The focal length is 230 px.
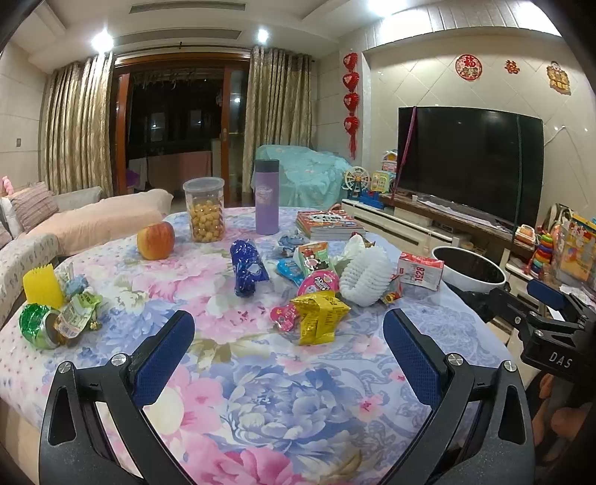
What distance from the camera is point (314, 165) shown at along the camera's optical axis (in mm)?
2243

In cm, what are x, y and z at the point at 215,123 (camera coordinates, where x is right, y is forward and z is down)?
(-114.3, 319.1, -195.0)

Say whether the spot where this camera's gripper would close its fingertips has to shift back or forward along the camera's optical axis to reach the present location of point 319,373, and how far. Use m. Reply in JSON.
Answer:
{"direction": "forward", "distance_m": 0.083}

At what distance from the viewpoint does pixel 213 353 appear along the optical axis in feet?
0.76

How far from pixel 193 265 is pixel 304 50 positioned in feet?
10.47

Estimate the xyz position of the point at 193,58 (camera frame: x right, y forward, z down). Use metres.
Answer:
(-1.154, 1.947, -2.302)

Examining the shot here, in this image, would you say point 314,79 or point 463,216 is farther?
point 314,79

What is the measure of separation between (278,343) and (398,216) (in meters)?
1.63

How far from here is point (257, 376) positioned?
0.21 metres

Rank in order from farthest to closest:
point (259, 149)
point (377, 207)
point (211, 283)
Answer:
point (259, 149) > point (377, 207) > point (211, 283)

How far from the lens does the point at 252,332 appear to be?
0.27 metres

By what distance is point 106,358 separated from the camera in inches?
7.42

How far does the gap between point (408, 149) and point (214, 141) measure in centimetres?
299.8

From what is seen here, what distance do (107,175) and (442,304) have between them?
2971 millimetres

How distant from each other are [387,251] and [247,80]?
288.3cm

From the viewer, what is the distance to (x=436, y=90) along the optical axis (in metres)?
1.27

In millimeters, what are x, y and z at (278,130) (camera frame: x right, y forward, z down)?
(-112, 2673, -1465)

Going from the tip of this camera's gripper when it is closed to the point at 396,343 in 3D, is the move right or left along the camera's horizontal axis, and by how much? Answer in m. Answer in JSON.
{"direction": "right", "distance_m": 0.050}

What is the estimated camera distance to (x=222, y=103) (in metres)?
2.40

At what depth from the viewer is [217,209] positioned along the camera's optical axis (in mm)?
537

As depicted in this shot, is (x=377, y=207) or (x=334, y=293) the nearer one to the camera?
(x=334, y=293)

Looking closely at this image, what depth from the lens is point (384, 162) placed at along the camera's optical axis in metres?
1.96

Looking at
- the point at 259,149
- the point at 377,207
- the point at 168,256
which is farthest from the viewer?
the point at 259,149

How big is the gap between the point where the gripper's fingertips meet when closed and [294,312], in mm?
166

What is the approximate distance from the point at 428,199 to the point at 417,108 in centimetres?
72.3

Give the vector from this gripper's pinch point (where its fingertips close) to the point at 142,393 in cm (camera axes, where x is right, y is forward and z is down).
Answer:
(-4.9, -7.6, 1.6)

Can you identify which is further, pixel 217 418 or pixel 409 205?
pixel 409 205
